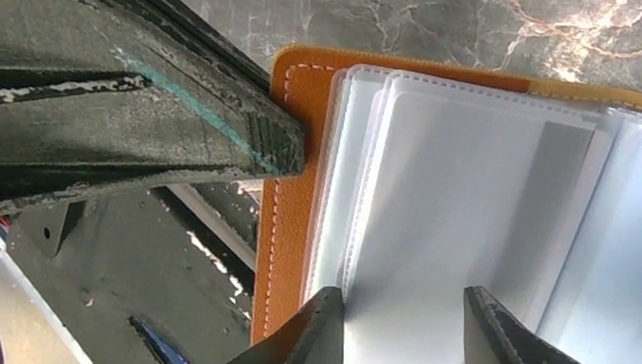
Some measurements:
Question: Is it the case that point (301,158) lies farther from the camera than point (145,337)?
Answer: No

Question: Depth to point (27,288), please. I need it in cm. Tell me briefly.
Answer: I'd estimate 35.6 centimetres.

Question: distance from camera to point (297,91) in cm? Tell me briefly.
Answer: About 12.8 centimetres.

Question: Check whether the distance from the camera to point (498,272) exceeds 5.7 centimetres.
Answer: Yes

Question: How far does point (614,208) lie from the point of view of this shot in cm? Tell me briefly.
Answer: I'd say 13.1 centimetres.

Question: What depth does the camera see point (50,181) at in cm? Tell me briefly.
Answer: Looks like 13.2 centimetres.

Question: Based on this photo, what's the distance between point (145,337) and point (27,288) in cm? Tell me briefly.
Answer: They're about 11.1 centimetres apart.

